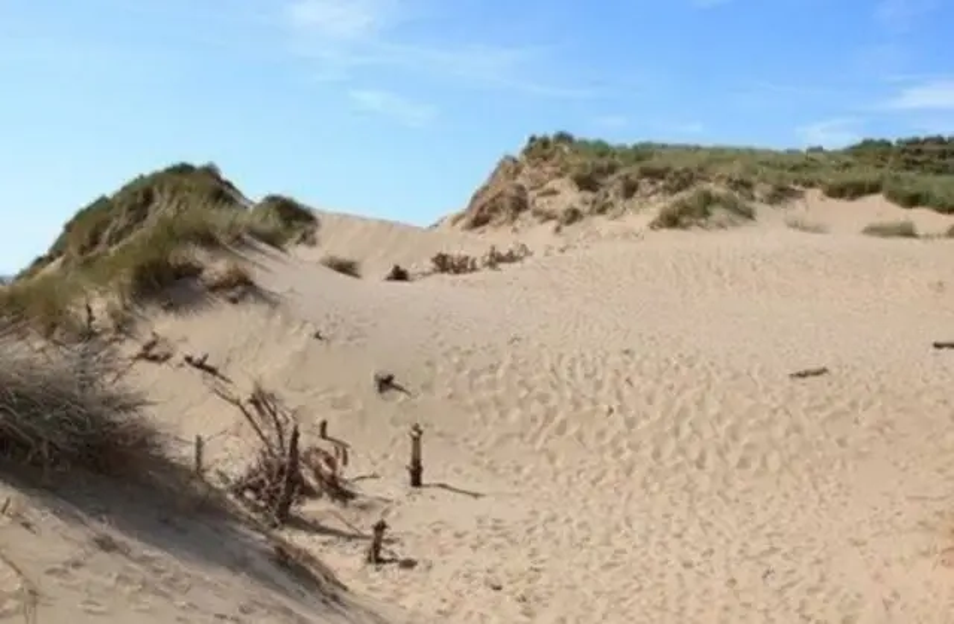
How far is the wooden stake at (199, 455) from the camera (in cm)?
830.5
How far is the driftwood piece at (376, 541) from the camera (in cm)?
870.3
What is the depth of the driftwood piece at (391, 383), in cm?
1300.0
